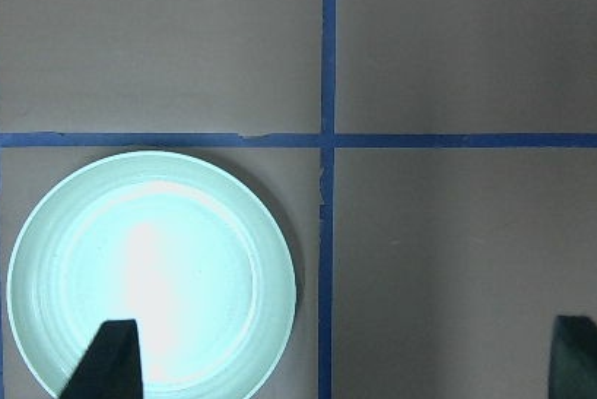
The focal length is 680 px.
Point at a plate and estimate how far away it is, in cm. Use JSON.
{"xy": [148, 236], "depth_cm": 48.2}
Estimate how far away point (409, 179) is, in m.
0.490
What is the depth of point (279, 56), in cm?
48.3
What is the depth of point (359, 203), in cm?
49.1
